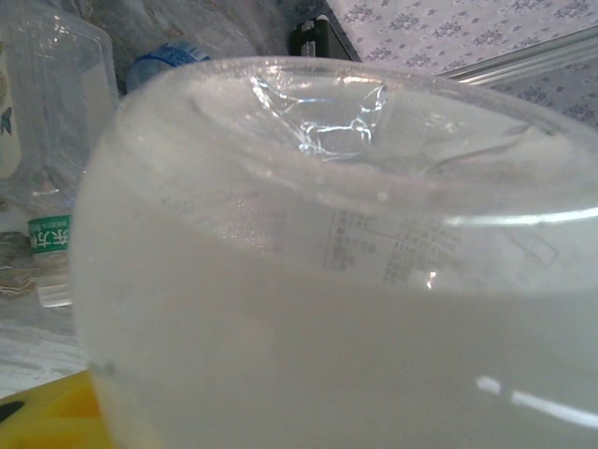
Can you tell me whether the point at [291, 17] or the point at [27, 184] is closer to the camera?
That's the point at [27, 184].
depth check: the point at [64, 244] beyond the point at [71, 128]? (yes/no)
no
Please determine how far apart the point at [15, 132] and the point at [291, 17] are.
I'd say 537mm.
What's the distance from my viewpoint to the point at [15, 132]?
Somewhere near 186mm.
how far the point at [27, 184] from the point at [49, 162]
About 22mm.
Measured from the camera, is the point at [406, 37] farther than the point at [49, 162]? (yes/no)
yes
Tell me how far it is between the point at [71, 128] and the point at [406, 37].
About 624mm.
